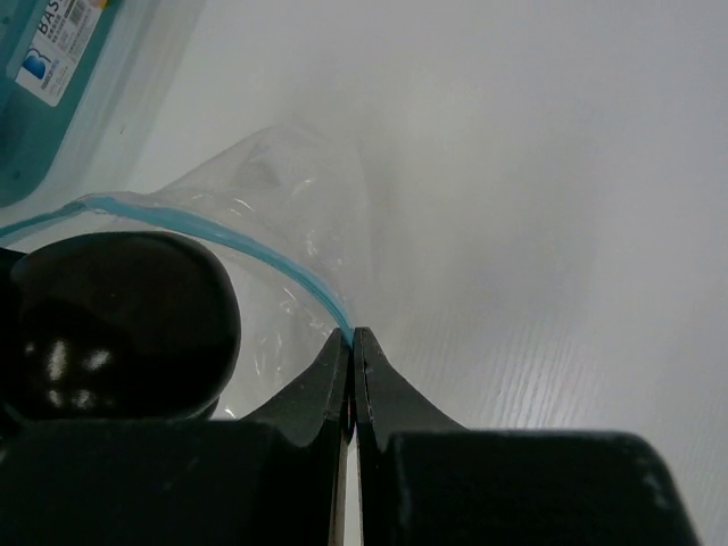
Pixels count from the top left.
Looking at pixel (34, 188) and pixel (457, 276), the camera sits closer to pixel (457, 276).
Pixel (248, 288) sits 0.32 metres from the camera.
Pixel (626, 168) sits 0.29 metres from the camera.
